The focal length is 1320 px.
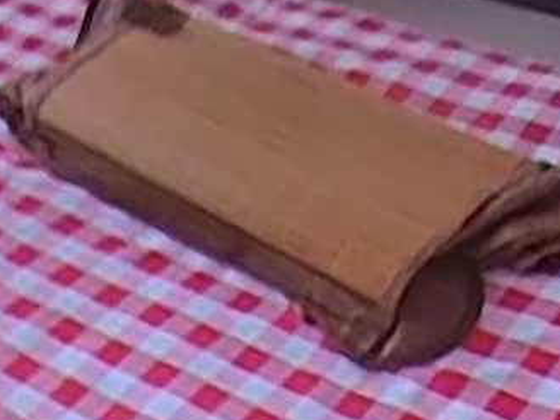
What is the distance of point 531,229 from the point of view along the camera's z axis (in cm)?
110.4

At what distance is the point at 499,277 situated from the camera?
3.559ft

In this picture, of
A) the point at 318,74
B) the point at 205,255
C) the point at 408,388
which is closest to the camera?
the point at 408,388

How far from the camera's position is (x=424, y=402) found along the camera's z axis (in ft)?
3.281

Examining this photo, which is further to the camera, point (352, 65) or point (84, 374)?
point (352, 65)

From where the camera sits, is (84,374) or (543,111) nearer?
(84,374)

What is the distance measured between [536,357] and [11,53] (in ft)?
2.171

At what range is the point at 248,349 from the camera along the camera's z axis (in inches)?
41.65

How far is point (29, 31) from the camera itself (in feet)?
4.622

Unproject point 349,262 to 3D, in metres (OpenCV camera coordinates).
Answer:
(0.056, 0.042, 1.076)

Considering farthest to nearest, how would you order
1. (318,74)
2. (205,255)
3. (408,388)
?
(318,74) → (205,255) → (408,388)

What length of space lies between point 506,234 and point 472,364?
0.458 feet

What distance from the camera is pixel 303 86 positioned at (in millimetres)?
1262

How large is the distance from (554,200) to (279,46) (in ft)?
1.179

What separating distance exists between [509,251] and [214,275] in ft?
0.815

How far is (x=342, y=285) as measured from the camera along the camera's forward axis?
1070 mm

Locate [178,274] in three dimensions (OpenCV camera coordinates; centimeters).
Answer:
(-8.7, 5.5, 113.2)

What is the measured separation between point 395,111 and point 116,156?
269 millimetres

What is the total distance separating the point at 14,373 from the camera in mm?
1051

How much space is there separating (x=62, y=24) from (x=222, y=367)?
0.511m

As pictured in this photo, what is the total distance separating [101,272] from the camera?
3.742ft

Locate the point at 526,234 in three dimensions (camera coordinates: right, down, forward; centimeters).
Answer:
(20.5, 2.0, 110.3)
